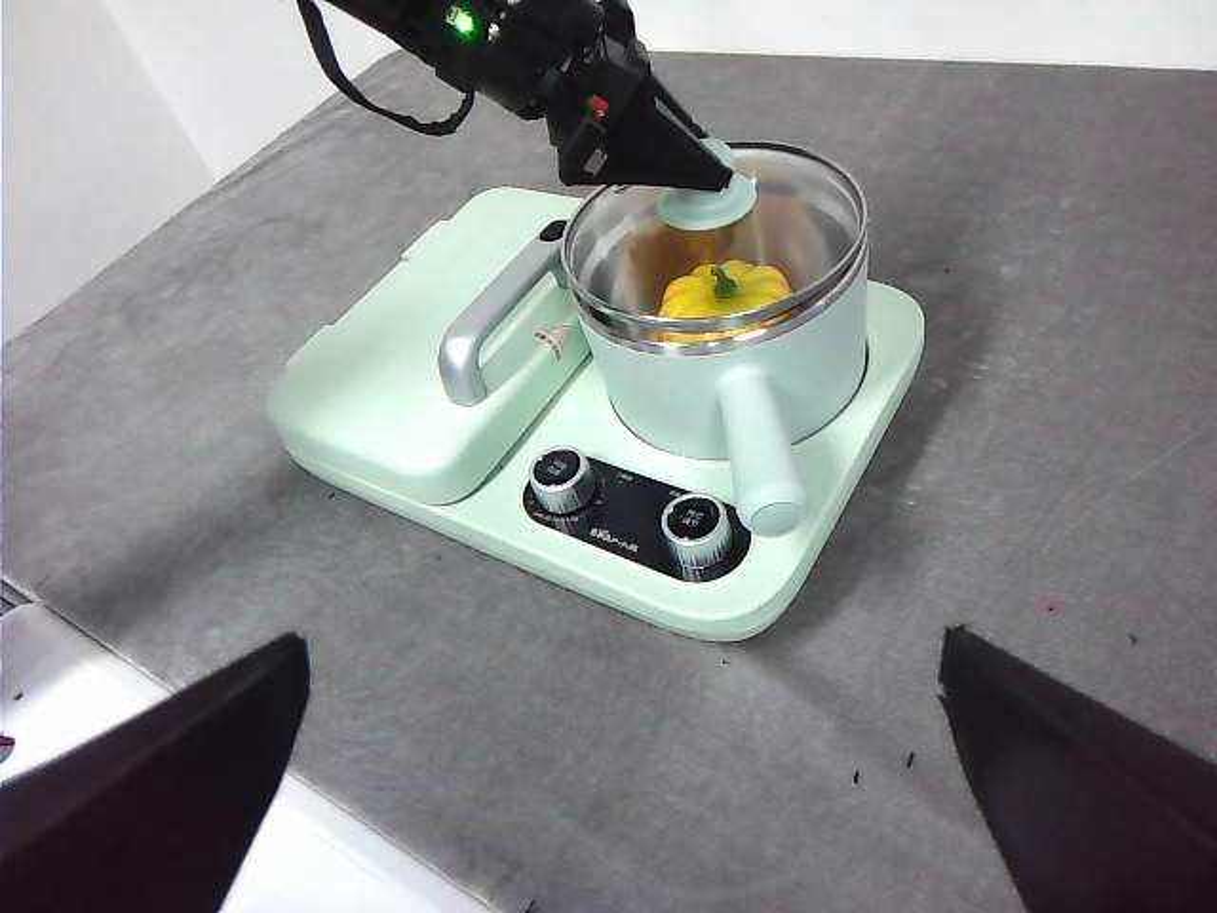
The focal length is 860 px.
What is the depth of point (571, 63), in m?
0.370
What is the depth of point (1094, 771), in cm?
8.7
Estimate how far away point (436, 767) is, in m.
0.448
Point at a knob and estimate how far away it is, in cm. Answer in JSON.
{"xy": [563, 480], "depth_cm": 45.8}
